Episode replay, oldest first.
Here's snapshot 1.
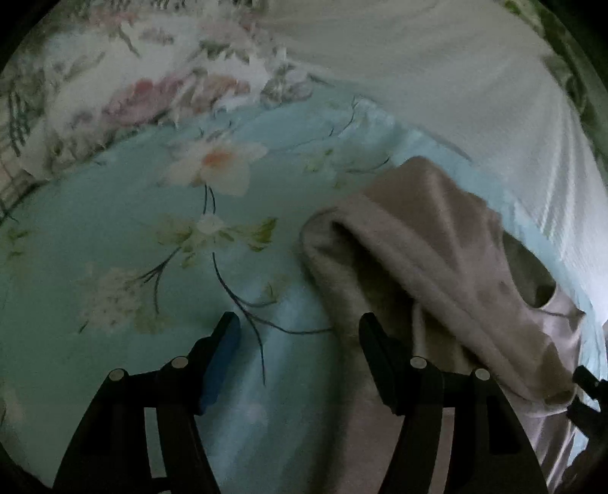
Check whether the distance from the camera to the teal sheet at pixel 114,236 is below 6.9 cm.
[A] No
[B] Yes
A
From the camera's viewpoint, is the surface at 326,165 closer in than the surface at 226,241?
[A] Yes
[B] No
B
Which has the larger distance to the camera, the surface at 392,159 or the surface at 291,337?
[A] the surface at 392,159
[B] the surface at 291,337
A
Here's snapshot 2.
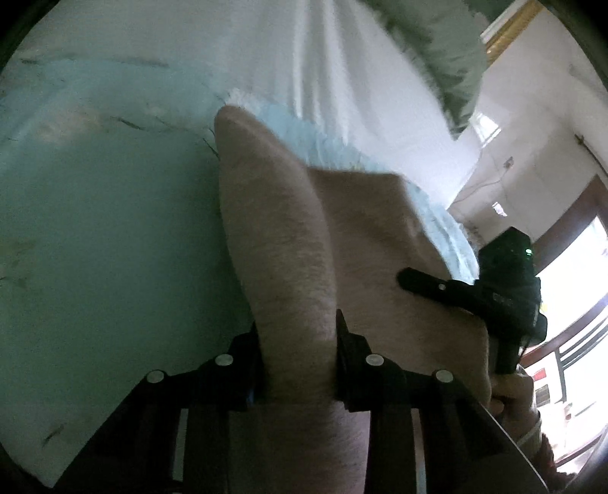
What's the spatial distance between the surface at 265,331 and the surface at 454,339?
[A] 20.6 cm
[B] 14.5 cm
B
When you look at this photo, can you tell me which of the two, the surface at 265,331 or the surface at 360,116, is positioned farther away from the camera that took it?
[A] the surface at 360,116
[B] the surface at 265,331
A
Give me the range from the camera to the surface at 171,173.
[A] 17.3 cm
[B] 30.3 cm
A
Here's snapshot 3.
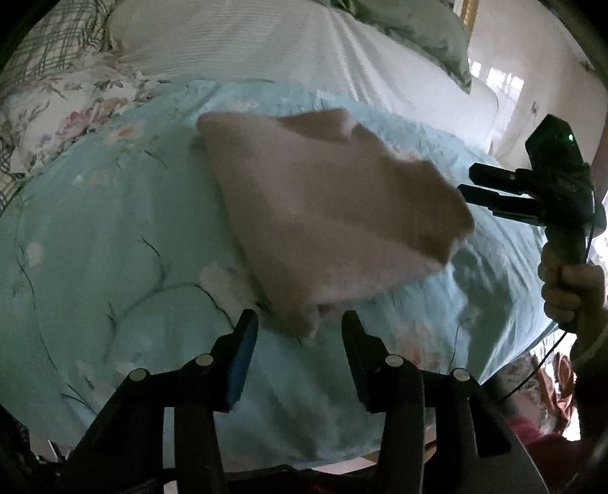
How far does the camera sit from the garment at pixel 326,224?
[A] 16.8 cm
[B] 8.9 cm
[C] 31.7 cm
A
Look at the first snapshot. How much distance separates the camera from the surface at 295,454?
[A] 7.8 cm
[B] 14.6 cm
A
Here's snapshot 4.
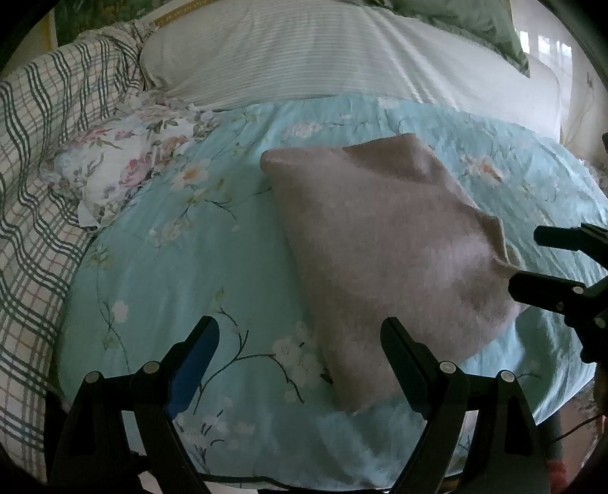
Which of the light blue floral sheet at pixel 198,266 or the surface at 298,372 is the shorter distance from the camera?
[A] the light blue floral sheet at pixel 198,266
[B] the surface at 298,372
B
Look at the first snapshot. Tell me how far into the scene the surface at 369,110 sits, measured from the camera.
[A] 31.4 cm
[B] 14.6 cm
A
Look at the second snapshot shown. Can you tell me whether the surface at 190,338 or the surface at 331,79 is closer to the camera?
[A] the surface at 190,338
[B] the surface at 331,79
A
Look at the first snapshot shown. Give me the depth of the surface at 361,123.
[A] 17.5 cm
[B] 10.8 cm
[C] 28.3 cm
C
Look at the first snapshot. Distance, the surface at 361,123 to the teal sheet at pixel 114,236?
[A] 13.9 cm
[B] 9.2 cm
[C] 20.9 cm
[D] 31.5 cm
D
